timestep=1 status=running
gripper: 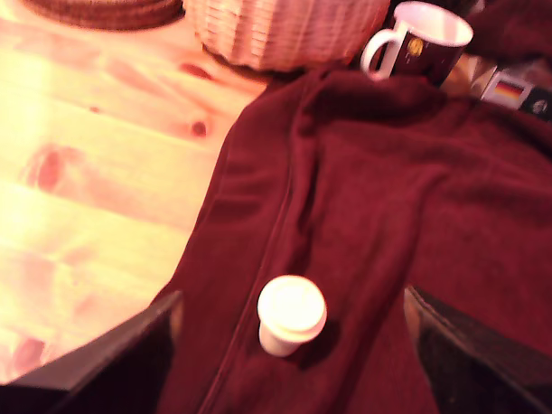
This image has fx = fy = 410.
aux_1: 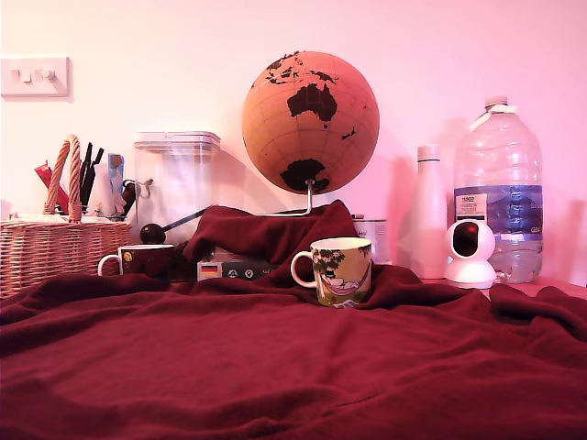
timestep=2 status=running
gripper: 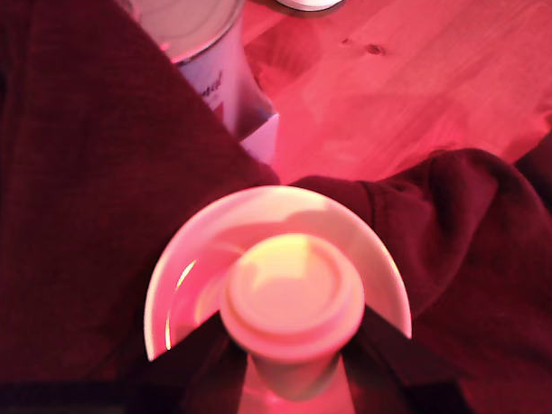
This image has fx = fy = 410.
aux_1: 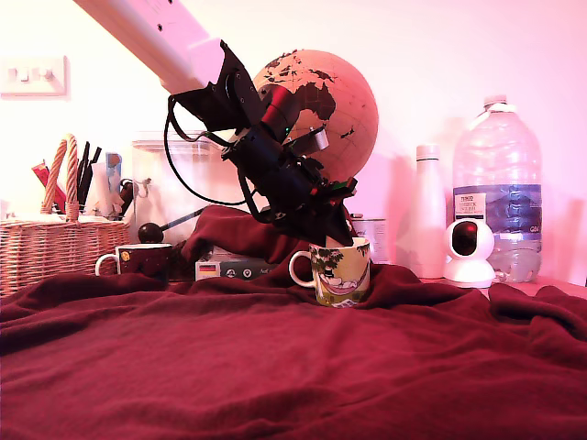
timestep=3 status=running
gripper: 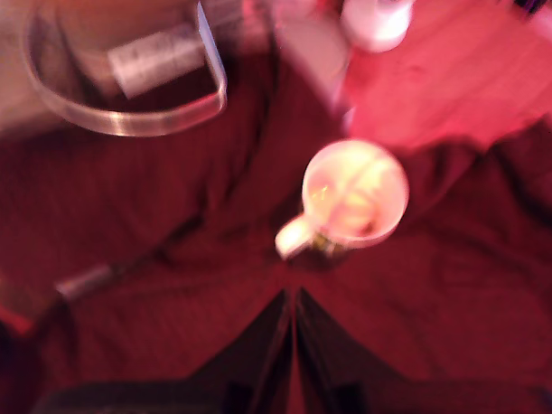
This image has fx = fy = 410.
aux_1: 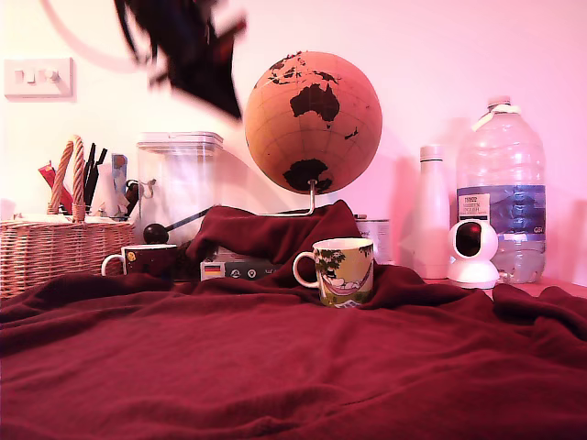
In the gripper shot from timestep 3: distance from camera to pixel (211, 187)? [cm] 30.5
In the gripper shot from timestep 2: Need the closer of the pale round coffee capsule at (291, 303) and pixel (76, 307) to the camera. pale round coffee capsule at (291, 303)
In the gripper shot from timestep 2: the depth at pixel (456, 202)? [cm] 21.8
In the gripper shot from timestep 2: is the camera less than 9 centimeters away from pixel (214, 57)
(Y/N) N.
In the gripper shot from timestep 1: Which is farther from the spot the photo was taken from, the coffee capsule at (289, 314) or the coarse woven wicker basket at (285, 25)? coarse woven wicker basket
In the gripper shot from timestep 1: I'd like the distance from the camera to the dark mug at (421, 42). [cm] 40.3
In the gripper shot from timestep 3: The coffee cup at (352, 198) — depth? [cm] 35.8
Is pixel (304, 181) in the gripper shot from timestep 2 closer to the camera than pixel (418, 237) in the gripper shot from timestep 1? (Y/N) Y.
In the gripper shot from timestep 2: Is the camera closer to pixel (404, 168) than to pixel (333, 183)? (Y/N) N.
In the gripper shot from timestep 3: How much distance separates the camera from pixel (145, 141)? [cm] 28.3
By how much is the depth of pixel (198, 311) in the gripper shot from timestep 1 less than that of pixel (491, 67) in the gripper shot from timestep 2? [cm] 6.9
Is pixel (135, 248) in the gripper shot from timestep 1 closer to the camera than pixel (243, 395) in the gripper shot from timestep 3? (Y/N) N.
